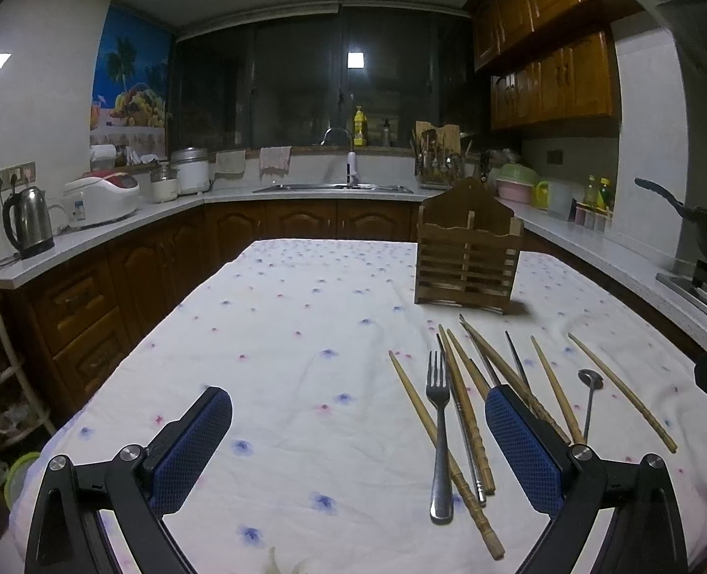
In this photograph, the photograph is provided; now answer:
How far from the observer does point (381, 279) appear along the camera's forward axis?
1.699 ft

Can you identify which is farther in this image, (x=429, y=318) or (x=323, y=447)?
(x=429, y=318)

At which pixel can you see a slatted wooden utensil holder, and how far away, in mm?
(466, 262), 395 mm

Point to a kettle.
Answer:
(27, 219)

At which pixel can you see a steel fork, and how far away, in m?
(439, 436), 0.211 m

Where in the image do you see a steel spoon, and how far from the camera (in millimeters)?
[589, 396], 233 millimeters

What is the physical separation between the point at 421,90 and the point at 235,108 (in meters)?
1.333

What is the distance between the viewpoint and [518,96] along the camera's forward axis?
1309 mm

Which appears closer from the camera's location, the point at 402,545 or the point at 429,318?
the point at 402,545

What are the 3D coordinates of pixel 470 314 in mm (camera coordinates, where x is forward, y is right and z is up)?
(403, 161, -37)

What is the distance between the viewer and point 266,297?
17.10 inches

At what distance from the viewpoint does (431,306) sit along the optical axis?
1.397 ft

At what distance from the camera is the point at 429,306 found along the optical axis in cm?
42.2

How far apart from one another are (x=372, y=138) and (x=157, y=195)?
1.339 m

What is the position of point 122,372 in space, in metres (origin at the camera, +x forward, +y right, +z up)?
(0.250, -0.245, -0.088)

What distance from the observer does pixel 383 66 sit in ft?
5.694

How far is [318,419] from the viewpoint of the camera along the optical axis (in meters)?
0.228

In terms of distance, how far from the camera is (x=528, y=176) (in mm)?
1551

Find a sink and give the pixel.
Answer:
(334, 188)

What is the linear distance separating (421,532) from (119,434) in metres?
0.241

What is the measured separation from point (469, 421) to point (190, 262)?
4.830ft

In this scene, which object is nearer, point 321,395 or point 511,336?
point 321,395
